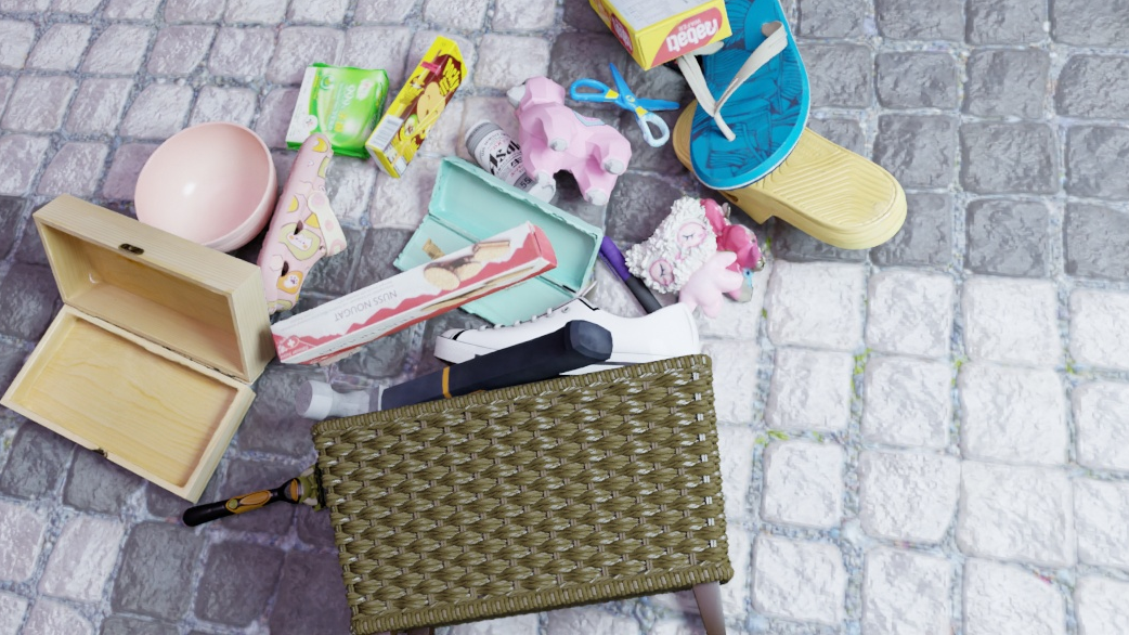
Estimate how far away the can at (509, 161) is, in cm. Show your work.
Edge pixels: (473, 126), (550, 202)
Actual size across the line of sight ≈ 11.2 cm
Apparent size = sqrt((550 - 473)^2 + (202 - 126)^2) = 108 px
Focal length ≈ 990 px
Distance from the camera = focal length * actual size / apparent size = 990 * 11.2 / 108 = 102.7 cm
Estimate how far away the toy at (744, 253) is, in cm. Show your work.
Edge pixels: (713, 199), (742, 302)
Actual size across the line of sight ≈ 10.1 cm
Apparent size = sqrt((742 - 713)^2 + (302 - 199)^2) = 107 px
Distance from the camera = focal length * actual size / apparent size = 990 * 10.1 / 107 = 93.4 cm
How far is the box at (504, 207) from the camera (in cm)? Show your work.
Edge pixels: (427, 208), (587, 289)
Actual size across the line of sight ≈ 17.9 cm
Apparent size = sqrt((587 - 427)^2 + (289 - 208)^2) = 179 px
Distance from the camera = focal length * actual size / apparent size = 990 * 17.9 / 179 = 99.0 cm
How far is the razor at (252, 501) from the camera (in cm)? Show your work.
Edge pixels: (182, 513), (319, 494)
Actual size across the line of sight ≈ 13.2 cm
Apparent size = sqrt((319 - 182)^2 + (513 - 494)^2) = 138 px
Distance from the camera = focal length * actual size / apparent size = 990 * 13.2 / 138 = 94.7 cm
